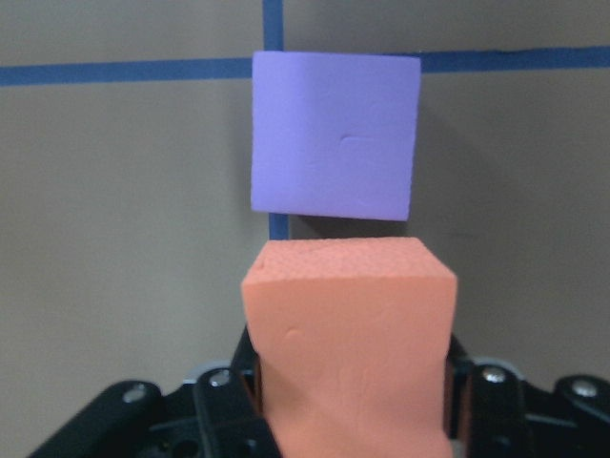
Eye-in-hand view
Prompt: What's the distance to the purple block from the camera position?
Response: about 159 millimeters

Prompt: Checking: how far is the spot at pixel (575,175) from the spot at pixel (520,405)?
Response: about 161 millimeters

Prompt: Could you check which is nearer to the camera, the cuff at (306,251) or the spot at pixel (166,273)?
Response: cuff not found

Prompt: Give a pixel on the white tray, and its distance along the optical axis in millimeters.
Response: white tray not visible

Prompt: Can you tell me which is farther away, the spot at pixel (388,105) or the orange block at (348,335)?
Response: the spot at pixel (388,105)

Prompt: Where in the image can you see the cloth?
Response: no cloth in view

